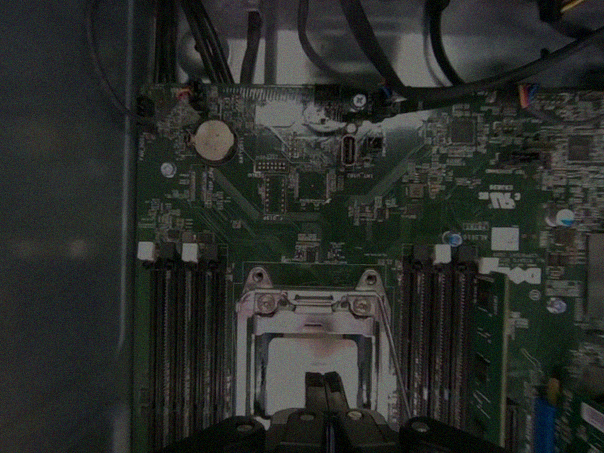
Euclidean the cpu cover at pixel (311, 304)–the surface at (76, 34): 5.8 inches.
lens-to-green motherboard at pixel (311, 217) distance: 7.3 inches.
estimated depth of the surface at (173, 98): 6.6 inches.
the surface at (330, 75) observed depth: 7.8 inches.
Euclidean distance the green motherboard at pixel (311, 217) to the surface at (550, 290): 4.9 inches.
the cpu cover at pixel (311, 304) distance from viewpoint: 7.1 inches.
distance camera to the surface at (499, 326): 6.1 inches.
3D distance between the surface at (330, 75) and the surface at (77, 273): 6.0 inches.
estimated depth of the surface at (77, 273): 5.8 inches.
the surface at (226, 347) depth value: 7.3 inches.
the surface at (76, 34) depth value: 5.6 inches.
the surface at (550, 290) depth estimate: 7.3 inches.
